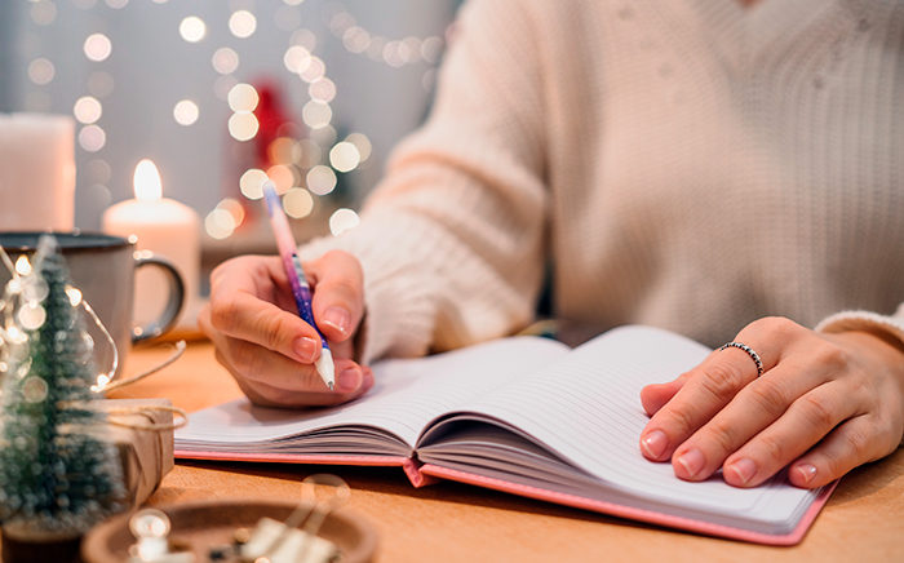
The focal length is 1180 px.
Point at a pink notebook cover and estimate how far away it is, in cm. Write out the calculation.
Pixel: (552, 496)
Edges: (180, 450), (805, 532)
Size in pixels = √((805 − 180)² + (532 − 450)²) = 630 px
Physical size ≈ 24.6 cm
Depth = focal length × physical size ÷ size in pixels = 1180 × 24.6 ÷ 630 = 46.1 cm
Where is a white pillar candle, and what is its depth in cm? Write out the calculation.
Pixel: (158, 239)
Edges: (142, 160), (180, 324)
Size in pixels = √((180 − 142)² + (324 − 160)²) = 168 px
Physical size ≈ 11.4 cm
Depth = focal length × physical size ÷ size in pixels = 1180 × 11.4 ÷ 168 = 80.1 cm
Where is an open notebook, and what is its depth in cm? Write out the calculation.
Pixel: (517, 430)
Edges: (191, 415), (832, 487)
Size in pixels = √((832 − 191)² + (487 − 415)²) = 645 px
Physical size ≈ 27.5 cm
Depth = focal length × physical size ÷ size in pixels = 1180 × 27.5 ÷ 645 = 50.3 cm
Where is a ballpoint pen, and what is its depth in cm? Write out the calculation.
Pixel: (297, 279)
Edges: (266, 181), (331, 390)
Size in pixels = √((331 − 266)² + (390 − 181)²) = 219 px
Physical size ≈ 10.9 cm
Depth = focal length × physical size ÷ size in pixels = 1180 × 10.9 ÷ 219 = 58.7 cm
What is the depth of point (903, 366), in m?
0.564
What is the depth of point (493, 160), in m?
0.836
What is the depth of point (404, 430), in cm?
50.2
